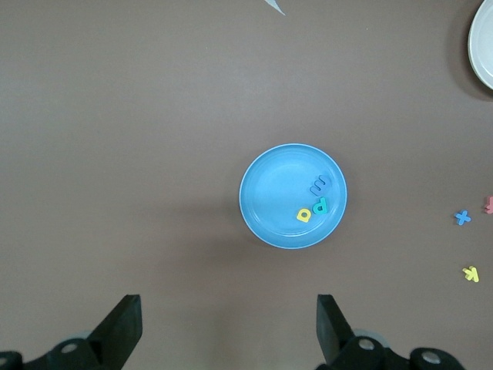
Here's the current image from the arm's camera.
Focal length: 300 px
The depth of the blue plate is 0.559 m.
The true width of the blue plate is 0.196 m.
